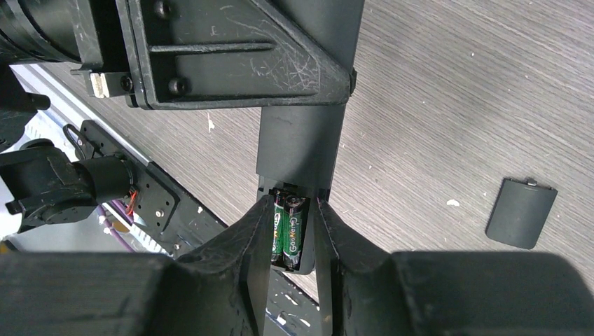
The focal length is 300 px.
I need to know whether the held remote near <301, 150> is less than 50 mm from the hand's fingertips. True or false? true
